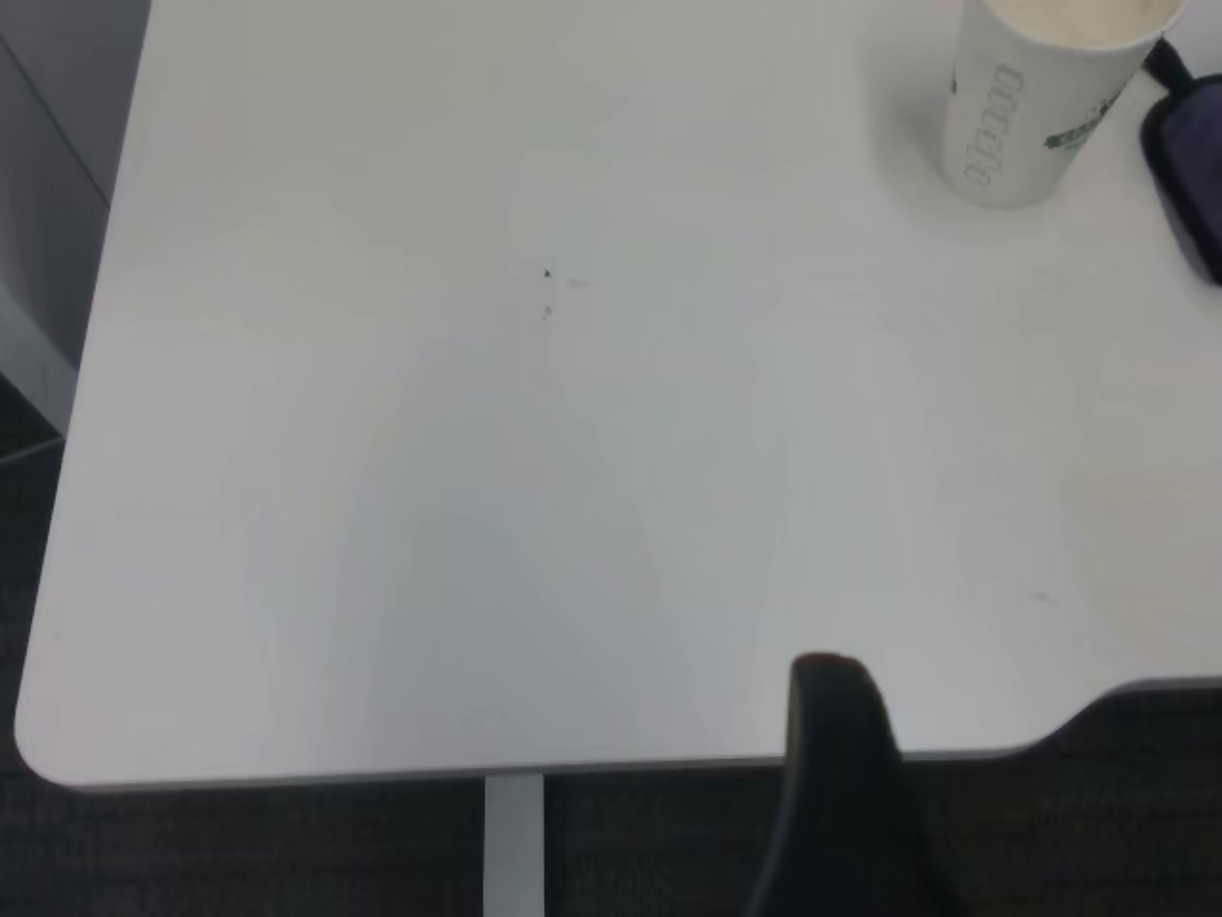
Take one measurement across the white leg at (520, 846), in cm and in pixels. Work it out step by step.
True size ≈ 6.3 cm
Opposite edges: (485, 846), (543, 846)
Size in pixels = 543 − 485 = 58 px
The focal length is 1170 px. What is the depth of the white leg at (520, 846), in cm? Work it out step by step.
Distance = focal length × true size ÷ size in pixels = 1170 × 6.3 ÷ 58 = 127.1 cm
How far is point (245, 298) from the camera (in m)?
0.571
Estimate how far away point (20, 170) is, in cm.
60.0
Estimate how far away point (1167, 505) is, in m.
0.508
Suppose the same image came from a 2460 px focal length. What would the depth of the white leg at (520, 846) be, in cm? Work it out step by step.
Distance = focal length × true size ÷ size in pixels = 2460 × 6.3 ÷ 58 = 267.2 cm
